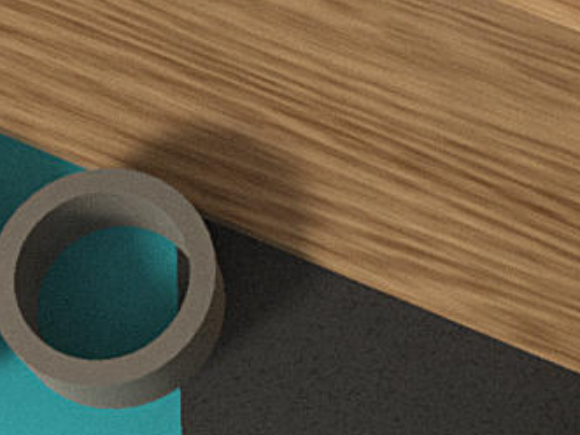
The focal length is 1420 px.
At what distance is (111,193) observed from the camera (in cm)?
63.3

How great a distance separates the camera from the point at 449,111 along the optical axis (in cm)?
67.6

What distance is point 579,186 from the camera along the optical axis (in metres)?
0.66

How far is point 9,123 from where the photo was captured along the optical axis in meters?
0.68

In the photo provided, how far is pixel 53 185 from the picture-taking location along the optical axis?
0.63 meters

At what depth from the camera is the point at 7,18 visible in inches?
27.65

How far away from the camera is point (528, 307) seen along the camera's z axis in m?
0.64

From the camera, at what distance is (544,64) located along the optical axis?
682mm

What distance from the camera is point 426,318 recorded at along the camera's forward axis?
25.78 inches

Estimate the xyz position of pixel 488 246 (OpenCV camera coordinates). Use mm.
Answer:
(92, 13, 653)
